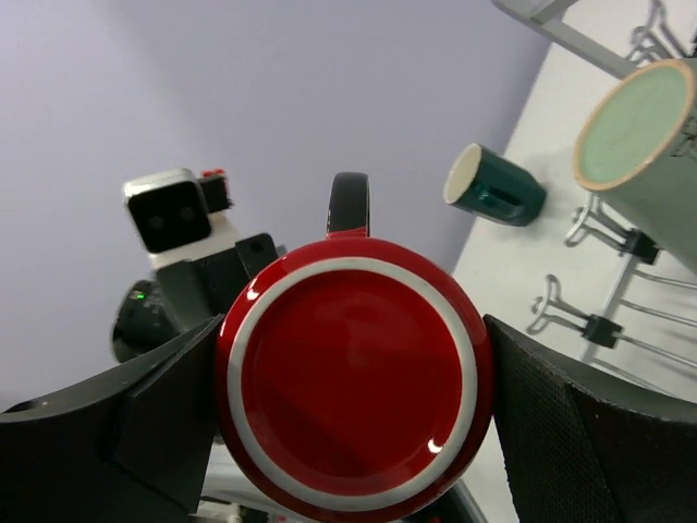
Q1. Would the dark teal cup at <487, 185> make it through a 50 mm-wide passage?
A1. No

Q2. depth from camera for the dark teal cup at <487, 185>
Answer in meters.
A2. It's about 0.517 m away.

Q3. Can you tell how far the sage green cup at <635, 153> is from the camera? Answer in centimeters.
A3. Maybe 21.0 cm.

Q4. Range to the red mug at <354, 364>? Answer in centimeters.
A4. That's 11.8 cm.

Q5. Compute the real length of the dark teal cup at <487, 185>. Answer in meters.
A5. It comes to about 0.127 m.

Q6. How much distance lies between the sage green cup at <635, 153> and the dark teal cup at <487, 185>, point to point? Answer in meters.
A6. Estimated: 0.310 m.

